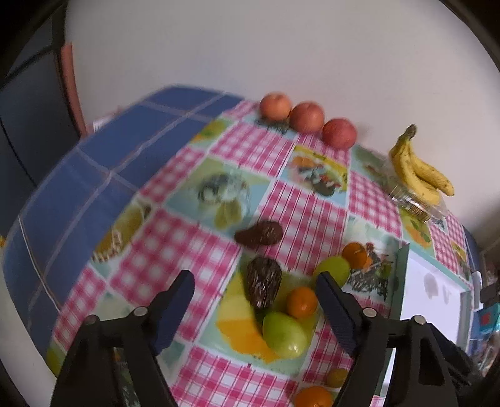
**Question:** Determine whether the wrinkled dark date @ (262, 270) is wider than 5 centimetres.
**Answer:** No

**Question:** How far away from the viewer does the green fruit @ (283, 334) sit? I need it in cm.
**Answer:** 14.9 centimetres

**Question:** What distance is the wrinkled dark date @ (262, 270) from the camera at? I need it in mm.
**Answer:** 182 millimetres

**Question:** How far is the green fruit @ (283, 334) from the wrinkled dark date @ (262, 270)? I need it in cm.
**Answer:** 6.5 centimetres

